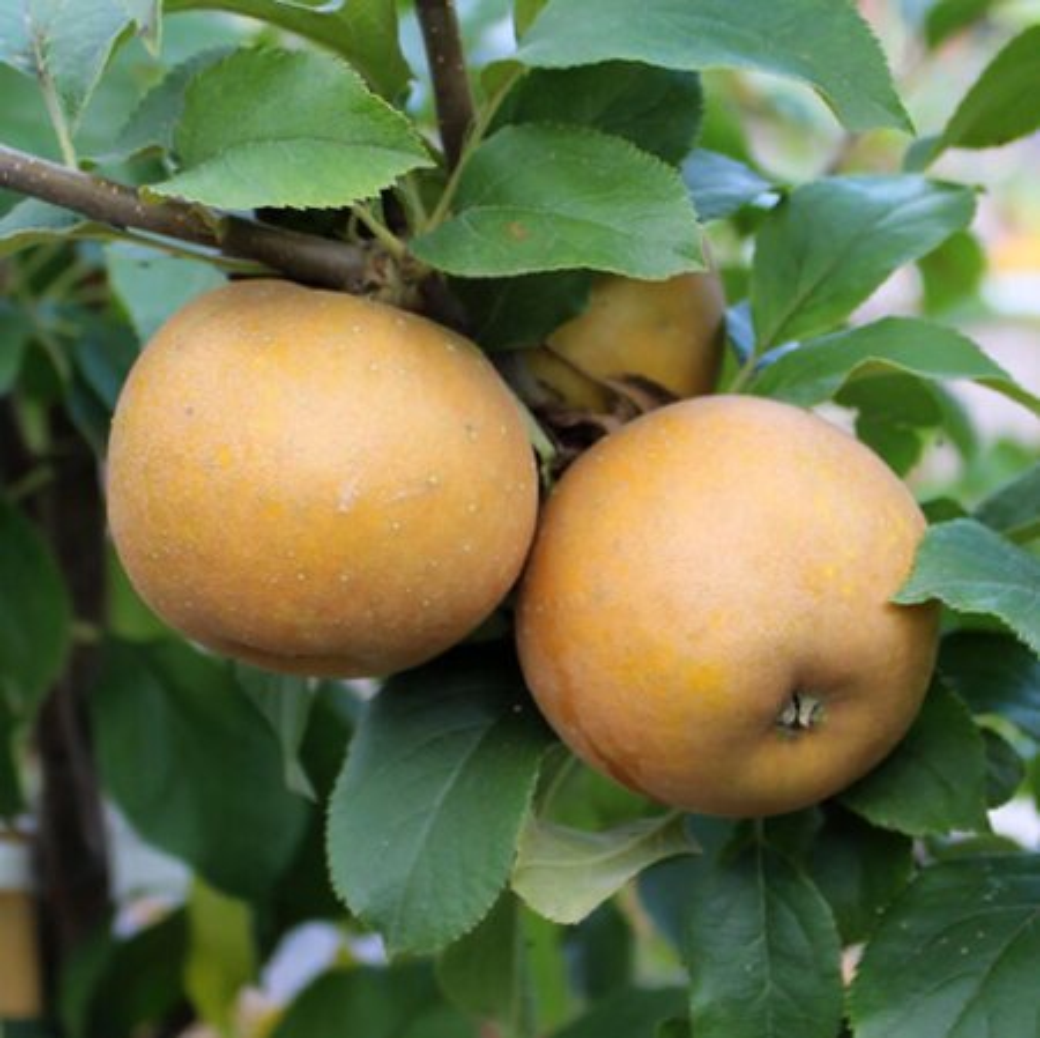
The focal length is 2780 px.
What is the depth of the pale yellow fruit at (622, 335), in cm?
49.3
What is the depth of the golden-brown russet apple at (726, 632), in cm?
44.4
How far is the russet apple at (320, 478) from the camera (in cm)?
43.2
